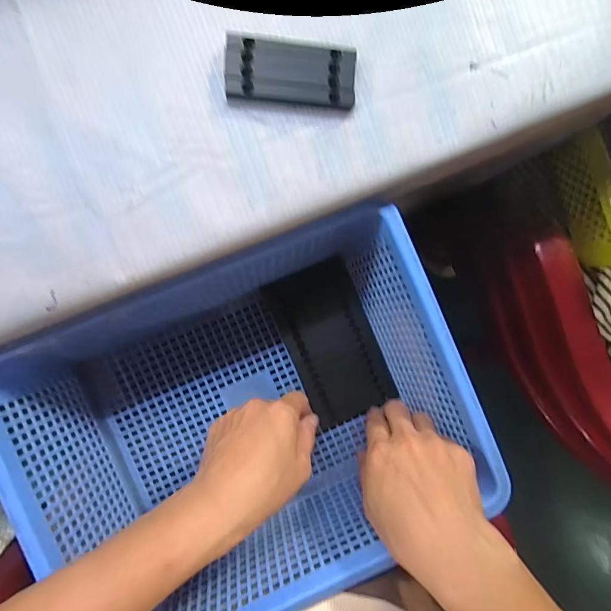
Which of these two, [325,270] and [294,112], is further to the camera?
[325,270]

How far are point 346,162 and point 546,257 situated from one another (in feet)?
0.89

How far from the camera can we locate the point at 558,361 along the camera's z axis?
0.43 meters

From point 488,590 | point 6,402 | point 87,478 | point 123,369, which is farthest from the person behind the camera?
point 123,369

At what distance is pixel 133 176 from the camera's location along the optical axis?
0.748 feet

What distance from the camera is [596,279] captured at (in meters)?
0.46

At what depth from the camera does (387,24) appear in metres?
0.24

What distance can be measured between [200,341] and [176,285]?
0.327 ft

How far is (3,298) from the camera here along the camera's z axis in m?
0.22

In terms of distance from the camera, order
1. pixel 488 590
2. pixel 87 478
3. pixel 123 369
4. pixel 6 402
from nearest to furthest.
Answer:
pixel 488 590 → pixel 6 402 → pixel 87 478 → pixel 123 369

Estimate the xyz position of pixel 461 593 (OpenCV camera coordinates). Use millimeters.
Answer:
(86, 158, 218)

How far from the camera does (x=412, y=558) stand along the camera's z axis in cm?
23.1

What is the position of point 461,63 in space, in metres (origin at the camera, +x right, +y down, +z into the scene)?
(0.097, -0.152, 0.250)

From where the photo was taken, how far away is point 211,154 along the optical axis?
234 millimetres

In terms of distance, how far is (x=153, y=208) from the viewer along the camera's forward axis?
0.23m

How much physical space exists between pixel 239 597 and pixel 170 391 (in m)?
0.17

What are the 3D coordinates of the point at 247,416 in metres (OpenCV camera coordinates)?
(-0.042, 0.079, 0.281)

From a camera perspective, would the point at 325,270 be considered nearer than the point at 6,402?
No

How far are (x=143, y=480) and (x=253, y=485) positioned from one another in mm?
155

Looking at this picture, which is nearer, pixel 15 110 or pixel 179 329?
pixel 15 110

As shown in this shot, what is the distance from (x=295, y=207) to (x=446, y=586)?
0.23 m

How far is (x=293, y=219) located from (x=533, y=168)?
1.219 ft

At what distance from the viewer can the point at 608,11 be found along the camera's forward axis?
0.26m
